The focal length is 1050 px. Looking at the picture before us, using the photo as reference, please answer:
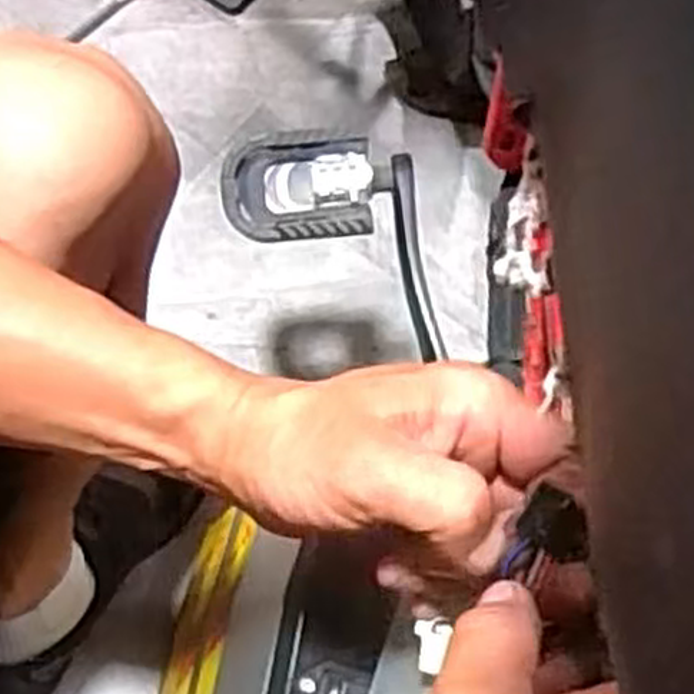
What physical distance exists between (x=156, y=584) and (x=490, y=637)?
22.29 inches

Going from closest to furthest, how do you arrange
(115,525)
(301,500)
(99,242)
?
(301,500)
(99,242)
(115,525)

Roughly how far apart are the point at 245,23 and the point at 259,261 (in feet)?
0.825

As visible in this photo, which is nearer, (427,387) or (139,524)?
(427,387)

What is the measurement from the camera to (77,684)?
2.602 ft

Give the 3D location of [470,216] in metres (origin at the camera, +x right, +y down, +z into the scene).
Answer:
(0.109, -0.117, 0.983)

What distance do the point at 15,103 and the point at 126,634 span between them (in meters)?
0.510

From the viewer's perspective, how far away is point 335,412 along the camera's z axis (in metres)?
0.359

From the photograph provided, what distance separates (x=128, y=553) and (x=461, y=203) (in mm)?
444

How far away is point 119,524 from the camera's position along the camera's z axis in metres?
0.766

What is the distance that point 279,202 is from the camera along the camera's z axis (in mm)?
688

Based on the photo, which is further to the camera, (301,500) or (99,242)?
(99,242)

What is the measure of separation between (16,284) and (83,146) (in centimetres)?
7.6

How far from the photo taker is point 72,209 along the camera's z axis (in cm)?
43.5

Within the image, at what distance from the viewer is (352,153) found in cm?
67.7

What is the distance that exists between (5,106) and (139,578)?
49.6 centimetres

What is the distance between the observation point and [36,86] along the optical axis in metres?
0.437

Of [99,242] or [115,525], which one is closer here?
[99,242]

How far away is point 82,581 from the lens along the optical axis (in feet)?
2.312

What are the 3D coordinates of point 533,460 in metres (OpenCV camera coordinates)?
(0.062, 0.039, 0.367)

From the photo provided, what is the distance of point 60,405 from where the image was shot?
385 mm

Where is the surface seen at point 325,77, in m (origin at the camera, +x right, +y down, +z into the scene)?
(-0.023, -0.256, 1.023)

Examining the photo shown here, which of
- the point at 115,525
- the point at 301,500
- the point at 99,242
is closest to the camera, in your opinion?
the point at 301,500
